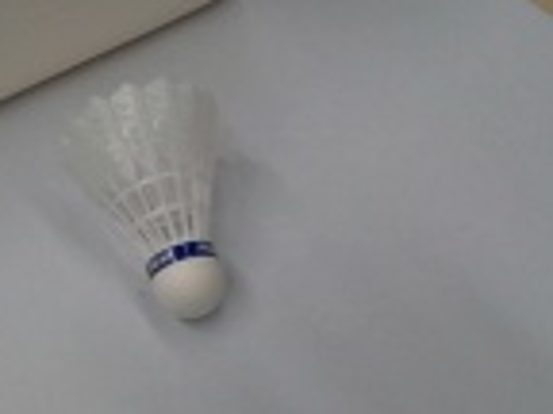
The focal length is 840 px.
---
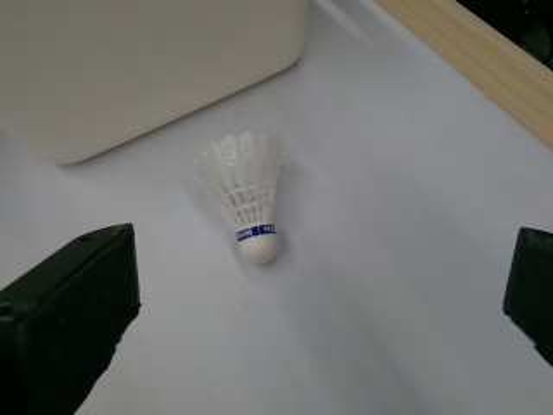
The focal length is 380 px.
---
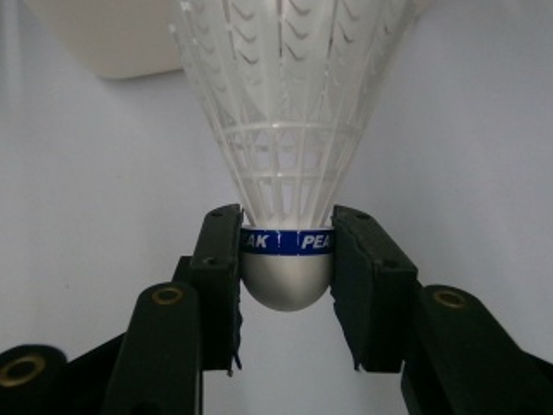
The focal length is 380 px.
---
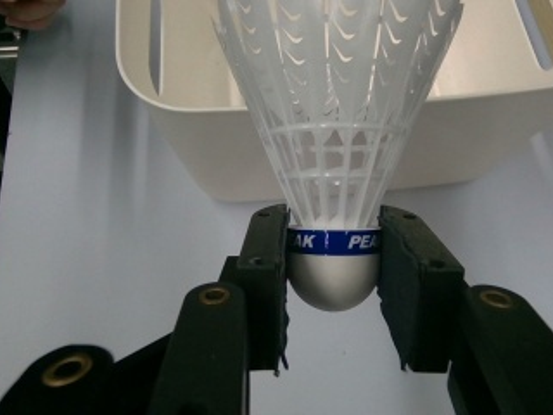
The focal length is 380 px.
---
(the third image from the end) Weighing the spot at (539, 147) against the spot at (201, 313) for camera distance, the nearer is the spot at (201, 313).
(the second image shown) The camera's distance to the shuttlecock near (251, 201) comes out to 9.4 inches.
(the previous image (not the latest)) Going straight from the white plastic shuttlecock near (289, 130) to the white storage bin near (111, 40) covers 7.0 inches.
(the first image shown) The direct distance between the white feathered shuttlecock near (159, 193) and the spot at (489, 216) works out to 5.1 inches.
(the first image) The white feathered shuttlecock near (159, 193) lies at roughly 11.5 inches from the camera.
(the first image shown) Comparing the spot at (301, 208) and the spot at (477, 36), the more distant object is the spot at (477, 36).
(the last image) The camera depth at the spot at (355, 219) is 3.1 inches.
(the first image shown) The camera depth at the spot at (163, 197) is 11.5 inches.
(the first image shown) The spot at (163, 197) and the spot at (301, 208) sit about 2.5 inches from each other.
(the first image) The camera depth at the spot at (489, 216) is 13.0 inches.
